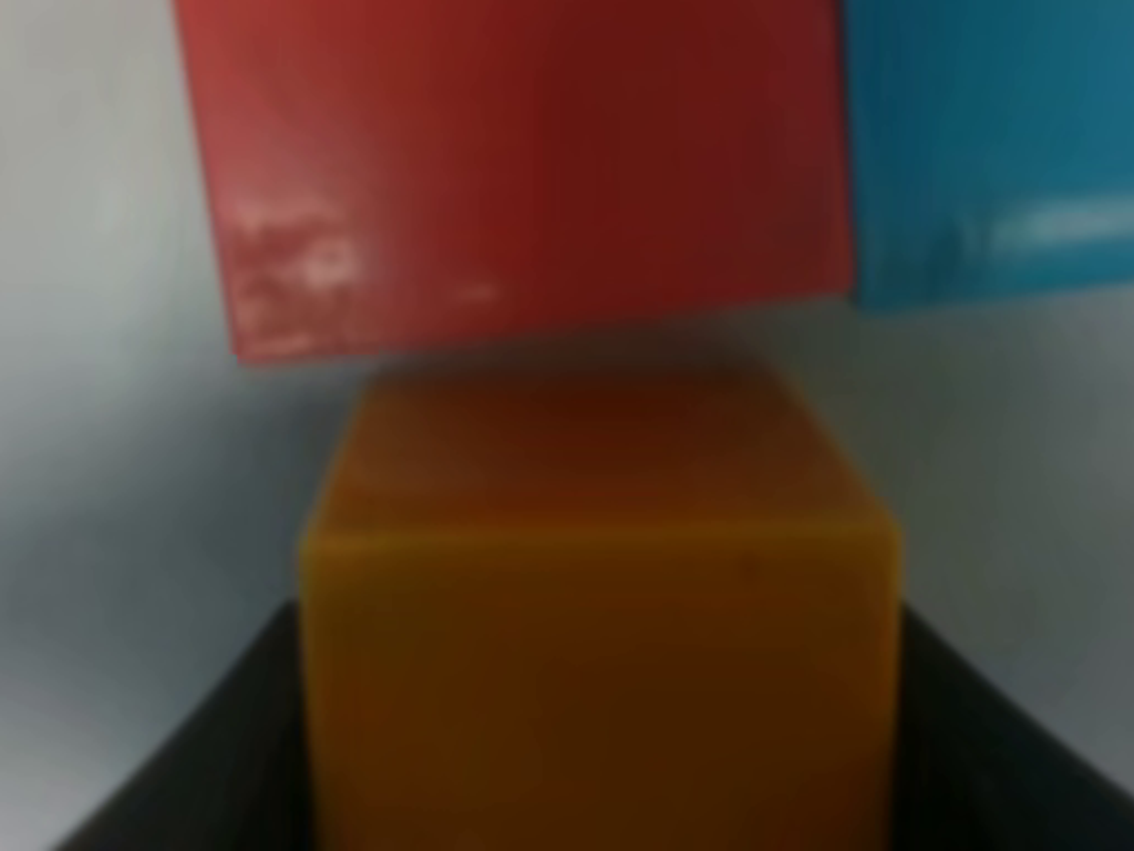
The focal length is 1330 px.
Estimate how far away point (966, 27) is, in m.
0.092
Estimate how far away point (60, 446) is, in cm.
12.7
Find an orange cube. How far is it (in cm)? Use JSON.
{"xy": [599, 621], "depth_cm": 9.4}
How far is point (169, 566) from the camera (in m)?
0.129
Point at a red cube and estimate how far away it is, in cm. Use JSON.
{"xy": [510, 63], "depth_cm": 9.3}
